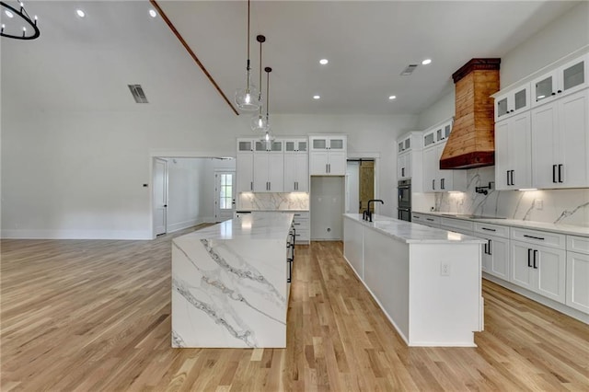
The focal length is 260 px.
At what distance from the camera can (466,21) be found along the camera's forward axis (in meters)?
3.42

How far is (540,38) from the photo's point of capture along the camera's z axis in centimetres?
362

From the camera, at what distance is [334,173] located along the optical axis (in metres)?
6.75

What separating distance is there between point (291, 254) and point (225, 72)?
370 cm

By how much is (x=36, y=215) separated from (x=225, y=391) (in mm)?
8780

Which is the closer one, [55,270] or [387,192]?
[55,270]

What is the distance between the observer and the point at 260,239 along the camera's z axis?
2.09 metres

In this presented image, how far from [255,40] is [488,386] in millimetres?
4601

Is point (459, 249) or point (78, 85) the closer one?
point (459, 249)

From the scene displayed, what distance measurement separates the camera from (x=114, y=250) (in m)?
5.77

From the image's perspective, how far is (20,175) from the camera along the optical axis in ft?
23.6

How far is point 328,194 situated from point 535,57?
4.86 metres

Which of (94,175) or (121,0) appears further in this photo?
(94,175)

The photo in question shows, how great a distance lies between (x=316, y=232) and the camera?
24.4 feet

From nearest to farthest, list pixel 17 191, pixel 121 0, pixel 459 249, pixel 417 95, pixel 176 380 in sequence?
1. pixel 176 380
2. pixel 459 249
3. pixel 121 0
4. pixel 417 95
5. pixel 17 191

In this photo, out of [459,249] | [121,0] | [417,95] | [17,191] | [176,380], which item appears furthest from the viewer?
[17,191]

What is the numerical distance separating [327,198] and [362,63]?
3743 mm

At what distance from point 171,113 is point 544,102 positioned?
25.0 feet

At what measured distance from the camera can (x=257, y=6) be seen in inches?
128

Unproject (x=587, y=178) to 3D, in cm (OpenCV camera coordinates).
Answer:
(304, -18, 271)

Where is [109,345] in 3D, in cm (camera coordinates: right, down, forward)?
(-153, 124, 215)

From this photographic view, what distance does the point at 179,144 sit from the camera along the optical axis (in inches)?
284

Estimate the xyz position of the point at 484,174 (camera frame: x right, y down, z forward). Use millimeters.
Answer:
(3395, -386, 4660)
